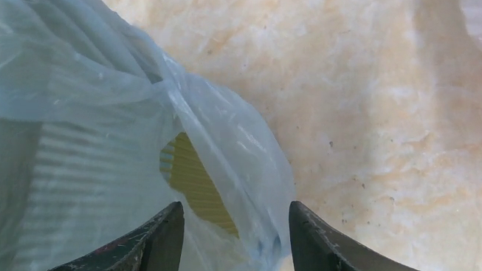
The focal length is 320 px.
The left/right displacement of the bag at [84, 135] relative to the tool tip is 2.5 in to the left.
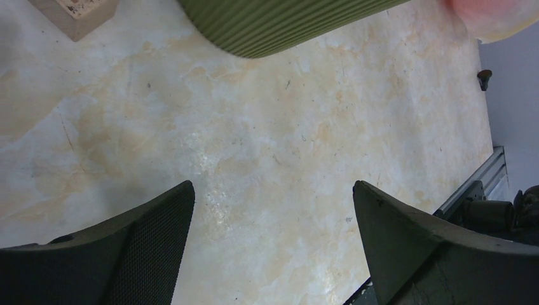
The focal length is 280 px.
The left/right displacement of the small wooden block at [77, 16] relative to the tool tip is 3.7 in to the left.
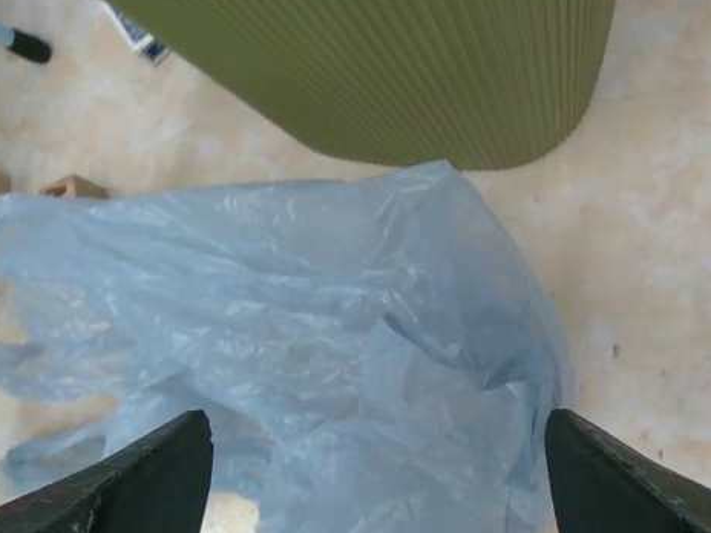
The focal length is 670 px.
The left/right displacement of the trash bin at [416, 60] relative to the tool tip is 0.5 in to the right.
